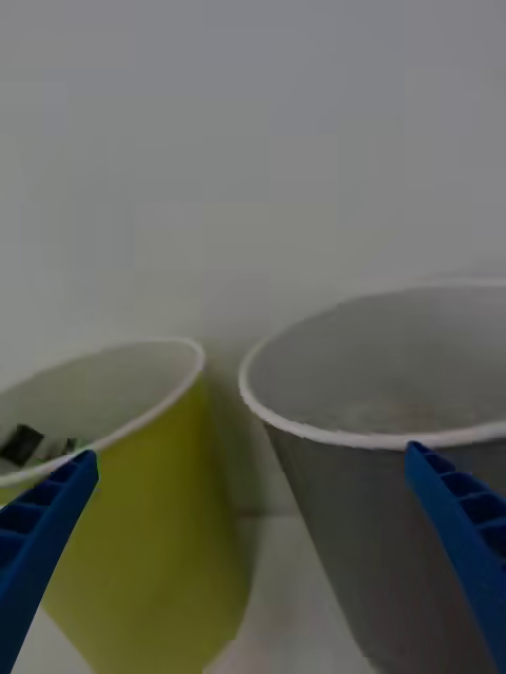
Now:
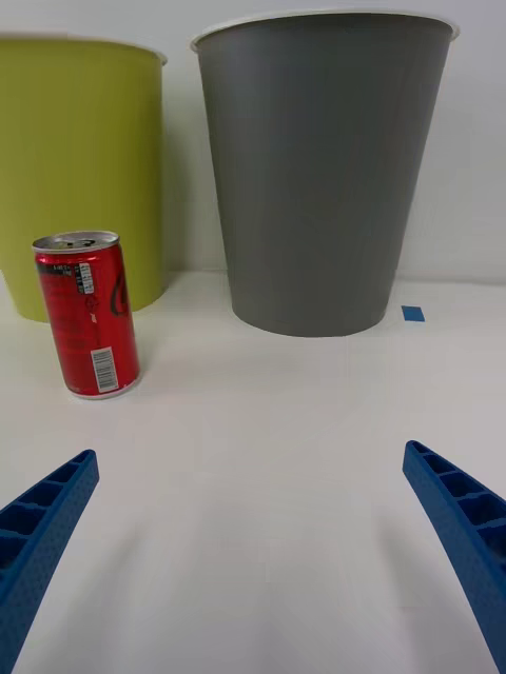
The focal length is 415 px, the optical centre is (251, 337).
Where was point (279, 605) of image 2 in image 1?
out of view
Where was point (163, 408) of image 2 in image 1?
out of view
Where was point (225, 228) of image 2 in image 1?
[324, 565]
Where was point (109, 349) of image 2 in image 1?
out of view
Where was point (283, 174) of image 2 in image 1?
[410, 570]
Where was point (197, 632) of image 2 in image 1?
out of view
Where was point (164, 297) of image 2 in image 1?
[255, 595]
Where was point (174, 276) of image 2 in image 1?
[255, 531]
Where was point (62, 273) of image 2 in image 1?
out of view
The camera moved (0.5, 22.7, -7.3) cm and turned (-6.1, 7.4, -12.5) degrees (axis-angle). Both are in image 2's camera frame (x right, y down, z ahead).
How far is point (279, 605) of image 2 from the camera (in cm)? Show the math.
Match in image 1: out of view, so can't triangulate
Depth ≈ 16.0 cm
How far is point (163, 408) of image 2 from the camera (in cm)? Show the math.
Match in image 1: out of view, so can't triangulate
Depth ≈ 27.5 cm
